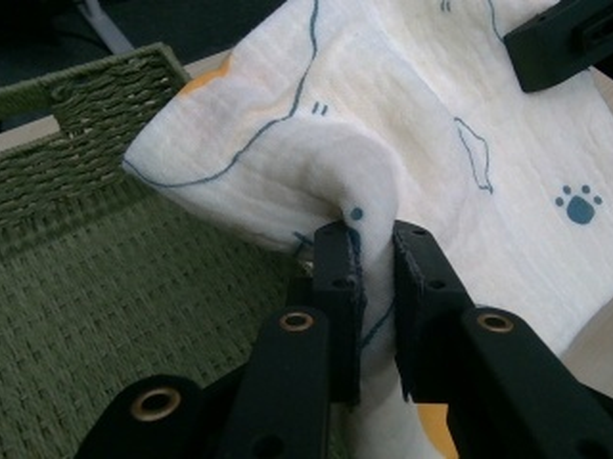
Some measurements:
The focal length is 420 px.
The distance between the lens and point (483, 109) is 16.0 centimetres.
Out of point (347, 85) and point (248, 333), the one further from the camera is point (248, 333).
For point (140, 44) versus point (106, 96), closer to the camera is point (106, 96).
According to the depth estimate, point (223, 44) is 154.1 centimetres from the camera.
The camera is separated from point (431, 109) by 13.4 centimetres.
